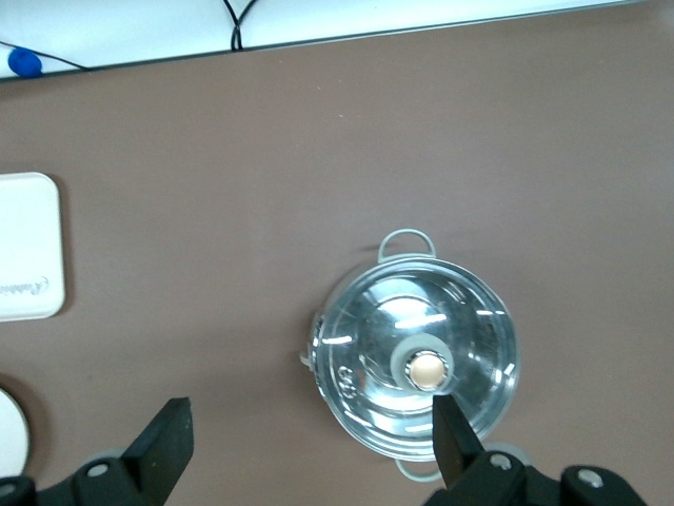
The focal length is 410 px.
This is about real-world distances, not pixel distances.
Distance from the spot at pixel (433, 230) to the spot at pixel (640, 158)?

about 342 millimetres

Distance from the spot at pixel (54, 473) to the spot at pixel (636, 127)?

about 1036 millimetres

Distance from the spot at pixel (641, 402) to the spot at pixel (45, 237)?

about 941 millimetres

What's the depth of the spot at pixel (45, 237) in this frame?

about 614 millimetres

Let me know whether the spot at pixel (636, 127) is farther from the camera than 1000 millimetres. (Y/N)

N

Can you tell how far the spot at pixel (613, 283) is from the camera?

about 619 millimetres

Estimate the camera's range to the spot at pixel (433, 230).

about 621 millimetres

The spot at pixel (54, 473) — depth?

about 610 millimetres

